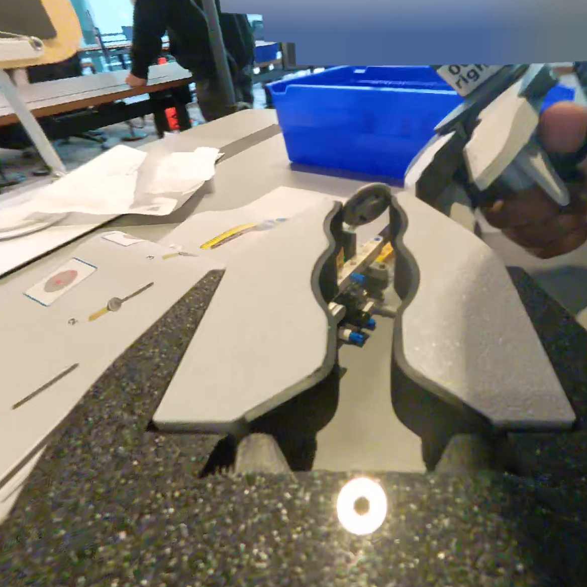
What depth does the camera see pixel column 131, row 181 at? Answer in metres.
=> That's 0.496 metres.
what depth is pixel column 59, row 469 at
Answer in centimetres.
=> Close to 6.9 centimetres.
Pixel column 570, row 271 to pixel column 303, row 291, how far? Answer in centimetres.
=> It comes to 27.6 centimetres.
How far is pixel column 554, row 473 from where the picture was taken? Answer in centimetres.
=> Maybe 5.5 centimetres.
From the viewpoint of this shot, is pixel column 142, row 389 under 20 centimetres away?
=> Yes
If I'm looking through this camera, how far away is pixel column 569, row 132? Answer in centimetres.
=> It's roughly 18.9 centimetres from the lens.
